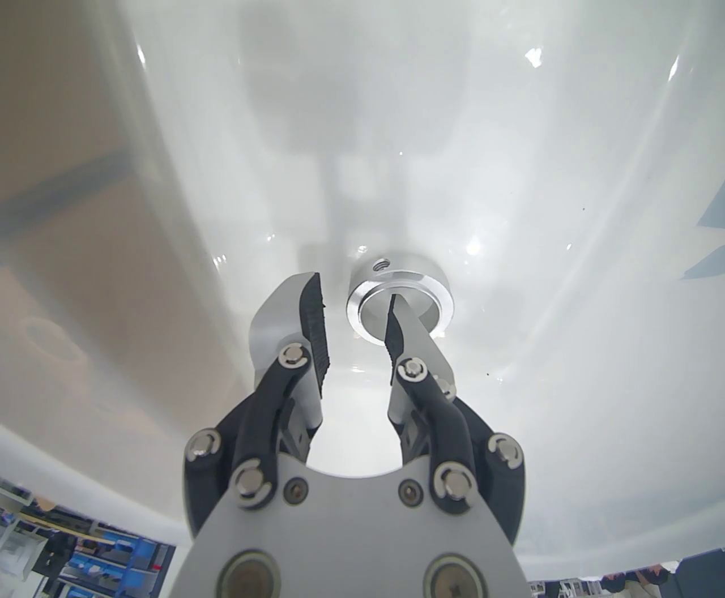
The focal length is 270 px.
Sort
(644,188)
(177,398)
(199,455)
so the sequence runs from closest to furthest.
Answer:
(199,455) < (644,188) < (177,398)

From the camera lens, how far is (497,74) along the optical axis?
0.258 ft

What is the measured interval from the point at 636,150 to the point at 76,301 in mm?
191

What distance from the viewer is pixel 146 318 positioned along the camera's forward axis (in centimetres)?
10.2

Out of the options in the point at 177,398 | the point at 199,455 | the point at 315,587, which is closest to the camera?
the point at 315,587

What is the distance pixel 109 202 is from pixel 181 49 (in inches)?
2.14

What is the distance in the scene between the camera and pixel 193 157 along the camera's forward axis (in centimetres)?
10.0

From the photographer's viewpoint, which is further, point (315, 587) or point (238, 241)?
point (238, 241)

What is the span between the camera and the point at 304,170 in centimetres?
10.1

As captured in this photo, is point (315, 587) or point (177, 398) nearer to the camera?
point (315, 587)

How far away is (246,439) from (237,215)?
89mm

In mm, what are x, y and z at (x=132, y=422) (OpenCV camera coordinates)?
(-83, 45, 97)

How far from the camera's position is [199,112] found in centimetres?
9.0

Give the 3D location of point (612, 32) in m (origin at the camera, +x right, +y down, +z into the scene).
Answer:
(0.076, -0.080, 0.067)

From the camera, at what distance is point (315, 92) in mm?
85

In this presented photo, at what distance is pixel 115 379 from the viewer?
0.090 m

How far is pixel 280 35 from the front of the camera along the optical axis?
0.076m

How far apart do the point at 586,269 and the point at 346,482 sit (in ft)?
0.442

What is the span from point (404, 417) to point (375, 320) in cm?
6.1

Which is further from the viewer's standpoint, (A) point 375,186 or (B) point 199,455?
(A) point 375,186

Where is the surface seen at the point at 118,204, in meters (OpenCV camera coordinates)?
(-0.081, -0.034, 0.089)

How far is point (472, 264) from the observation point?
12.3 cm

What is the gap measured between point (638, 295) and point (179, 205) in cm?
19.3
